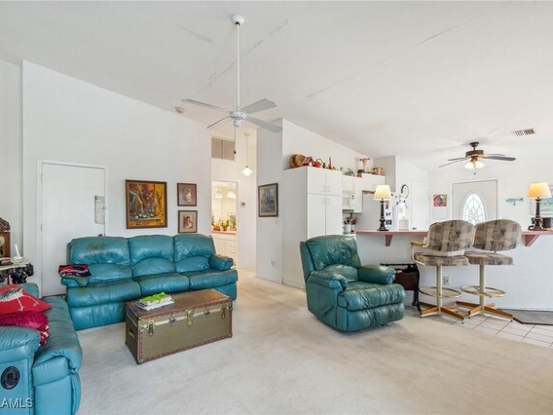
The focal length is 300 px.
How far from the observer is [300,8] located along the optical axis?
2.73m

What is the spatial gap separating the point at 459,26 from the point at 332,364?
10.8 ft

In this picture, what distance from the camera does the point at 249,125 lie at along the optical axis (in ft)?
19.6

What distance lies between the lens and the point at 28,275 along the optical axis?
3624 mm

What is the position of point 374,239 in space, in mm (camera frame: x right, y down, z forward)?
(1474, 476, 4444)

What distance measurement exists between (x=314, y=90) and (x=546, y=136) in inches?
164

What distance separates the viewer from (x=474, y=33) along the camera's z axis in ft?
9.31

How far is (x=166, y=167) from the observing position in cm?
557

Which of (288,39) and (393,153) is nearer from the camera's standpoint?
(288,39)

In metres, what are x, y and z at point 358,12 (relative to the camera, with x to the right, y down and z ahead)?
(0.75, -1.78, 2.70)

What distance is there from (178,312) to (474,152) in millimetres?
5535

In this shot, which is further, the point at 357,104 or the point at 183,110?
the point at 183,110

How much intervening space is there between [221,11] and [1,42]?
3.13 m

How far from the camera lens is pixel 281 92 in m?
4.37

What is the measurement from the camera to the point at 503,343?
9.68 feet

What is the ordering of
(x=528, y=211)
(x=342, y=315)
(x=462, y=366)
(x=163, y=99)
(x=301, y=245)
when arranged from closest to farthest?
(x=462, y=366)
(x=342, y=315)
(x=301, y=245)
(x=163, y=99)
(x=528, y=211)

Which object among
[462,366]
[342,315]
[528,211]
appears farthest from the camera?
[528,211]

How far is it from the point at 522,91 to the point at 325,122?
2743 mm

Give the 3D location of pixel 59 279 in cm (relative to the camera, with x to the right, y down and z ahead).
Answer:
(-328, 108, 450)

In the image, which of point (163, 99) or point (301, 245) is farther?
point (163, 99)

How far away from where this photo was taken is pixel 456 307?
3.92 meters

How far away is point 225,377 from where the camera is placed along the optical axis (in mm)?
2355

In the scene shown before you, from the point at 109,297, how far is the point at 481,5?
4.69m
